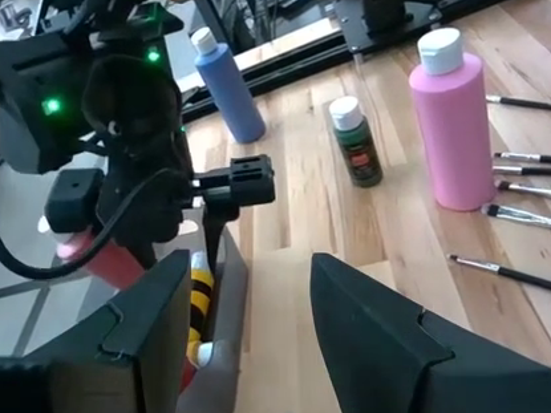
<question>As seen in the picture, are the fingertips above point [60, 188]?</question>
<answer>No.</answer>
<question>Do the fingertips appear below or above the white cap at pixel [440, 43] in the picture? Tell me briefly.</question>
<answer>The fingertips appear below the white cap at pixel [440, 43] in the picture.</answer>
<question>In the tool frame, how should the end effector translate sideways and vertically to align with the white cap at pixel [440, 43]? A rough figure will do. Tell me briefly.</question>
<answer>The gripper should go 15 centimetres right and 6 centimetres up.</answer>
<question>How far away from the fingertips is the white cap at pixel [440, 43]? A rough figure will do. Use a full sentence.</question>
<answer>The white cap at pixel [440, 43] sits 28 centimetres from the gripper's fingertips.</answer>
